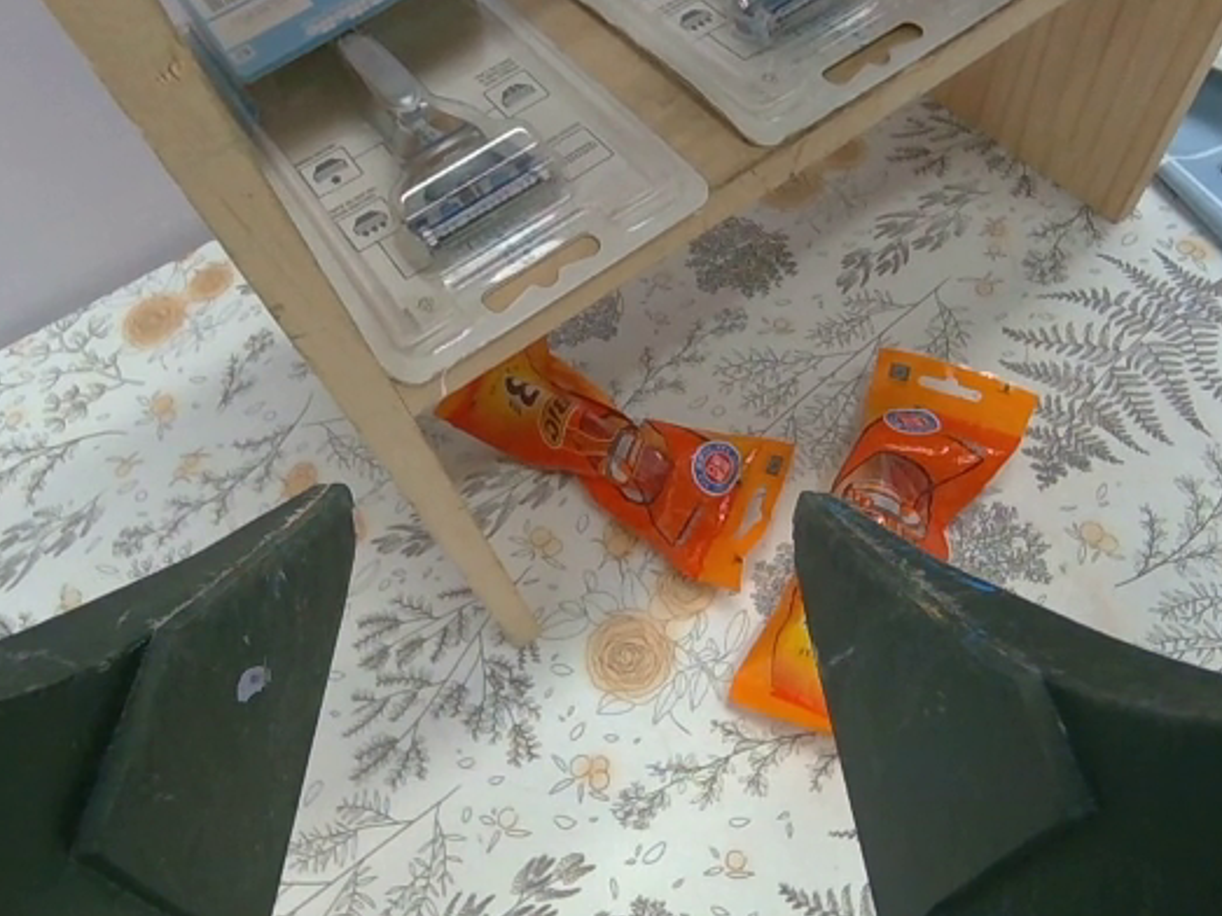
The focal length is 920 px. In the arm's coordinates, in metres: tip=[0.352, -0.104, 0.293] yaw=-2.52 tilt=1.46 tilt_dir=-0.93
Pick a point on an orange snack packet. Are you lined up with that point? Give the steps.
Orange snack packet: pixel (942, 424)
Where the gripper would land if it went straight down: (668, 803)
Error right in the picture ≈ 0.133 m
Error up in the picture ≈ 0.151 m
Picture right, in the arm's axes = (cos(yaw), sin(yaw)) = (cos(-2.52), sin(-2.52)) = (-0.813, -0.582)
Picture up, in the arm's axes = (-sin(yaw), cos(yaw)) = (0.582, -0.813)
Move = error right * picture right + error up * picture up = 0.133 * (-0.813, -0.582) + 0.151 * (0.582, -0.813) = (-0.020, -0.200) m
Goal = tip + move = (0.352, -0.104) + (-0.020, -0.200) = (0.332, -0.304) m
Length of the move = sqrt((-0.020)^2 + (-0.200)^2) = 0.201 m
Lined up (within 0.02 m)? 0.201 >= 0.02, so no
